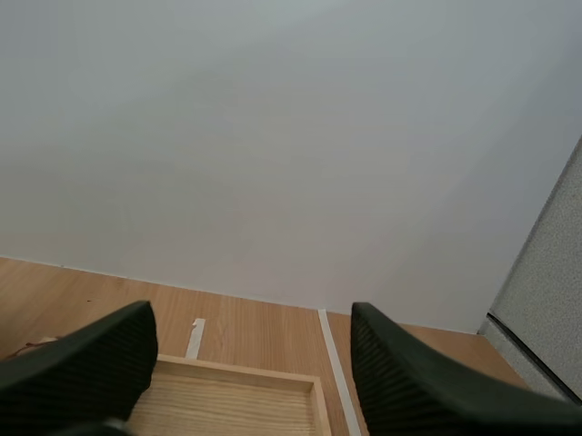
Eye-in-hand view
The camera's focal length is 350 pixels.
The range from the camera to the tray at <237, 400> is 322 mm.
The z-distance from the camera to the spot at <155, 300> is 437 mm.
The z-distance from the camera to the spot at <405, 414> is 71 mm.
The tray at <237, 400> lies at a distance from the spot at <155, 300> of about 180 mm.
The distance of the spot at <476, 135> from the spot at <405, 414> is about 443 mm.
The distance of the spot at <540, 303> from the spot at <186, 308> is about 467 mm.
